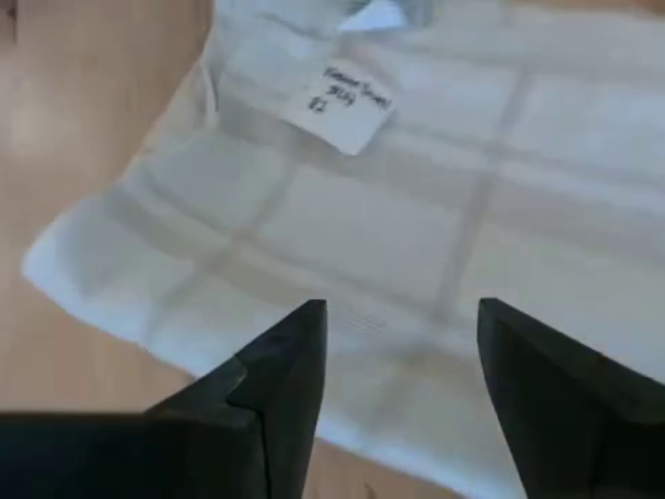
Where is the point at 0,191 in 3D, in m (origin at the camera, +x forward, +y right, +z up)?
(0.260, -0.183, 0.032)

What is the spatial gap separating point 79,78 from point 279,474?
28.1cm

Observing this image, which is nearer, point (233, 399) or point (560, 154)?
point (233, 399)

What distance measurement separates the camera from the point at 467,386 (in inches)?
6.62

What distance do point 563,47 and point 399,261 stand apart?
125 mm

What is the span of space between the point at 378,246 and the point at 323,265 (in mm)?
26

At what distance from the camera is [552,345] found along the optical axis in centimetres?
7.7

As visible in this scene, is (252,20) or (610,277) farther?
(252,20)

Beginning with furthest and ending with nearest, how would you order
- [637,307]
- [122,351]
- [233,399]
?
[122,351]
[637,307]
[233,399]

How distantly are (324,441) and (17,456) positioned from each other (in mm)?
158

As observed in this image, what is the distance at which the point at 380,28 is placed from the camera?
228 millimetres

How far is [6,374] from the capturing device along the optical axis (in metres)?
0.225

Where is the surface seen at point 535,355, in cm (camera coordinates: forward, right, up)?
(7.6, 3.5, -1.8)

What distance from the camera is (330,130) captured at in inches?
8.57

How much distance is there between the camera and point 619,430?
0.056 m

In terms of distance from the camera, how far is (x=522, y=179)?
0.619 ft

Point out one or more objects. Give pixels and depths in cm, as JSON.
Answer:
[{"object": "towel", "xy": [477, 208], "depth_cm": 19.0}]

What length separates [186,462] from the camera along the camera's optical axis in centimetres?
3.8
